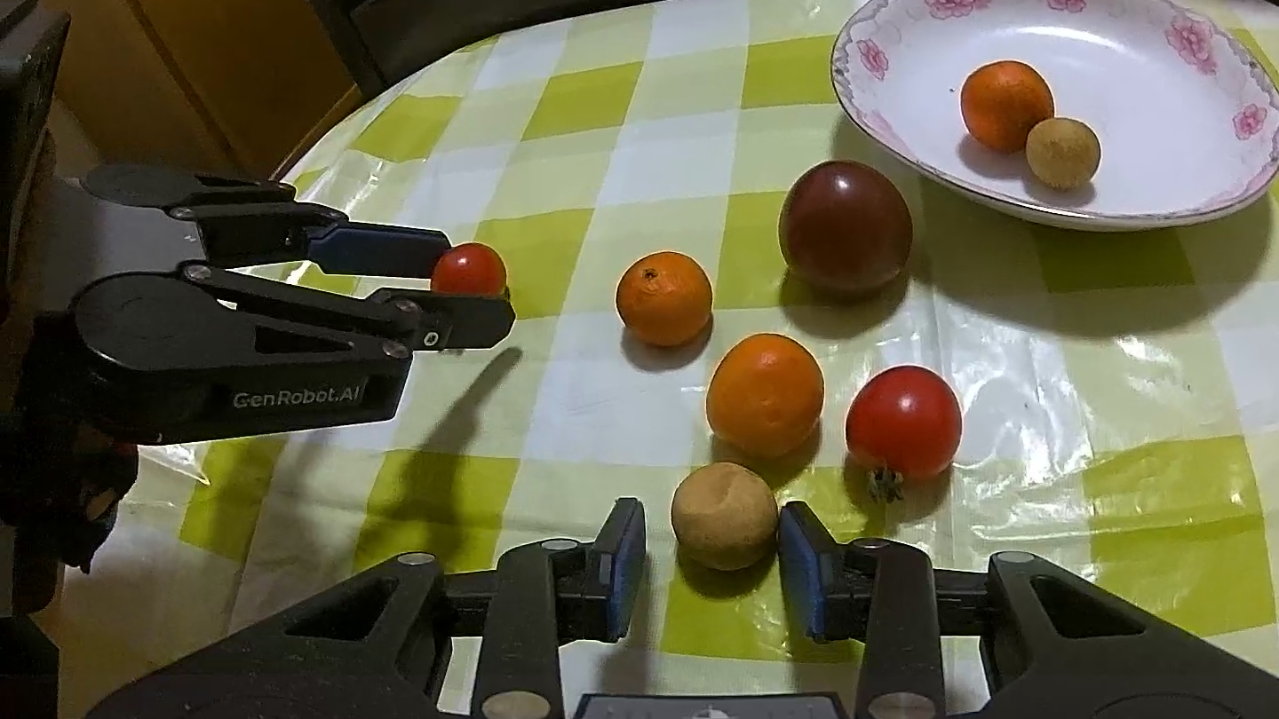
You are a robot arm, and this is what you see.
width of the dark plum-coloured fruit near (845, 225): 1.6 inches
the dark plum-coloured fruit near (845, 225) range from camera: 7.5 inches
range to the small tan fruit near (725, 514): 6.0 inches
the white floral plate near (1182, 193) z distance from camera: 7.3 inches
